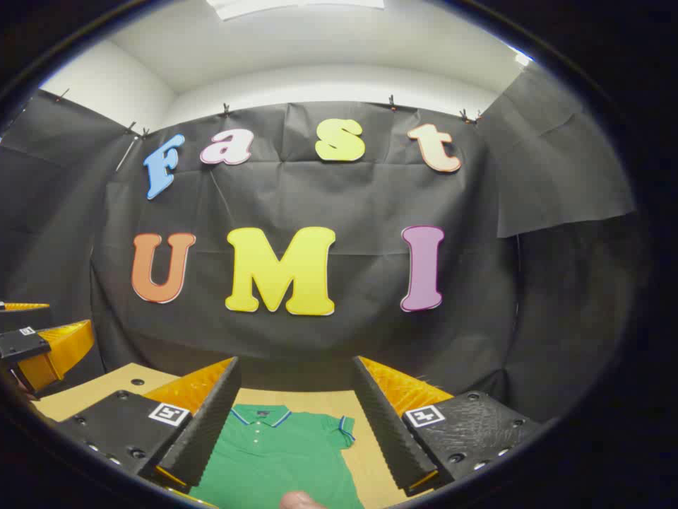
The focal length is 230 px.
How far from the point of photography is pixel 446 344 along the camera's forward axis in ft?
2.288

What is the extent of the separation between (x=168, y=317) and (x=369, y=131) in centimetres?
115.7

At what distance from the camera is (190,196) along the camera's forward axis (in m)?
0.764

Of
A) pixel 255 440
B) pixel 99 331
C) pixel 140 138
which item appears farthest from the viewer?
pixel 140 138

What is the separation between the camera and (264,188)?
78.2cm

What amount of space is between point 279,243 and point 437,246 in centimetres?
51.9

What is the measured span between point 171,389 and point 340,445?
55.2 cm

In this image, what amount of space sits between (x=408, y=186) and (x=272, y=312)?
0.683 meters

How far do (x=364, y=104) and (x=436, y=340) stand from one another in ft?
3.830

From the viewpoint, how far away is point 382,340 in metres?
0.683

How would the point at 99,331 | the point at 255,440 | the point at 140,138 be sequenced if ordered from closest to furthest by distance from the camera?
the point at 255,440
the point at 99,331
the point at 140,138

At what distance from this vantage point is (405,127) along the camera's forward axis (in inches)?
35.09

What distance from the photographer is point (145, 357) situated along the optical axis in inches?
22.63

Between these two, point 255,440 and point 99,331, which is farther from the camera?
point 99,331

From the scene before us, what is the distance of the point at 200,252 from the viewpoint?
70.8 cm

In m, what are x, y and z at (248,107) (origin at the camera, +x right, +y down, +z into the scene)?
(-0.400, -0.869, 0.898)

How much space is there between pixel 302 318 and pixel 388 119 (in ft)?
3.373

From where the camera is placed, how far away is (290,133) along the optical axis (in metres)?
0.836

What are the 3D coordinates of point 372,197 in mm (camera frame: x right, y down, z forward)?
(123, -226, 792)

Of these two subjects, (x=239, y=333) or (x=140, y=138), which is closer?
(x=239, y=333)

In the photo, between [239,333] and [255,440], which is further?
[239,333]

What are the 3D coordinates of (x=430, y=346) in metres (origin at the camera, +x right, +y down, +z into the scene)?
(0.329, 0.339, 0.695)

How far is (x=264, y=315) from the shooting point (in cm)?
66.5
